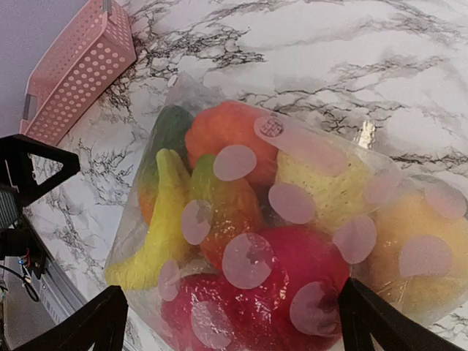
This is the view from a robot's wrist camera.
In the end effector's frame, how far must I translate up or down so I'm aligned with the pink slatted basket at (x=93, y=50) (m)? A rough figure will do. 0.11 up
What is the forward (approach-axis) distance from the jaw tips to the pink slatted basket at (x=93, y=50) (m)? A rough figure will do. 0.29
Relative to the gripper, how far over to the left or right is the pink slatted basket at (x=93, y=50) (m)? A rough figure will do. 0.20 left
